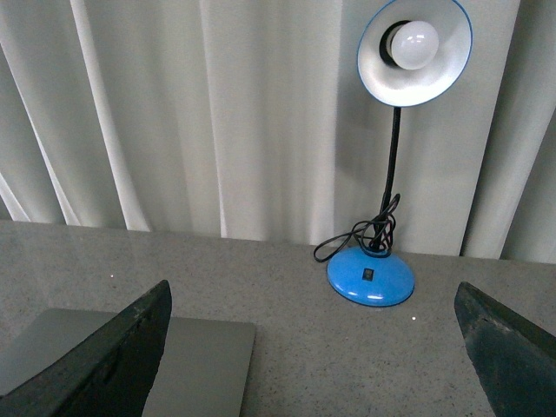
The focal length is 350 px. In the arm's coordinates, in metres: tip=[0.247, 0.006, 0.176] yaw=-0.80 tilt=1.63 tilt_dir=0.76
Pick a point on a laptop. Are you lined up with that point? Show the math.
Laptop: pixel (204, 366)
Spot straight below the gripper: below the picture
Gap right in the picture ≈ -0.101 m
Gap up in the picture ≈ 0.204 m
Picture right, in the arm's axes = (cos(yaw), sin(yaw)) = (cos(-0.80), sin(-0.80)) = (0.697, -0.717)
Picture up, in the arm's axes = (-sin(yaw), cos(yaw)) = (0.717, 0.697)
Move = gap right · picture right + gap up · picture up = -0.101 · (0.697, -0.717) + 0.204 · (0.717, 0.697) = (0.076, 0.215) m
Target = tip + move = (0.247, 0.006) + (0.076, 0.215) = (0.323, 0.221) m
Length of the move = √(0.076² + 0.215²) = 0.228 m
Lined up (within 0.02 m)? 0.228 ≥ 0.02, so no
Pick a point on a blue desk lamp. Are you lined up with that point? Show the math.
Blue desk lamp: pixel (371, 279)
Spot straight below the gripper: below the picture
Gap right in the picture ≈ 0.125 m
Gap up in the picture ≈ 0.337 m
Picture right, in the arm's axes = (cos(yaw), sin(yaw)) = (cos(-0.80), sin(-0.80)) = (0.697, -0.717)
Picture up, in the arm's axes = (-sin(yaw), cos(yaw)) = (0.717, 0.697)
Move = gap right · picture right + gap up · picture up = 0.125 · (0.697, -0.717) + 0.337 · (0.717, 0.697) = (0.329, 0.145) m
Target = tip + move = (0.247, 0.006) + (0.329, 0.145) = (0.576, 0.151) m
Length of the move = √(0.329² + 0.145²) = 0.360 m
Lined up (within 0.02 m)? 0.360 ≥ 0.02, so no
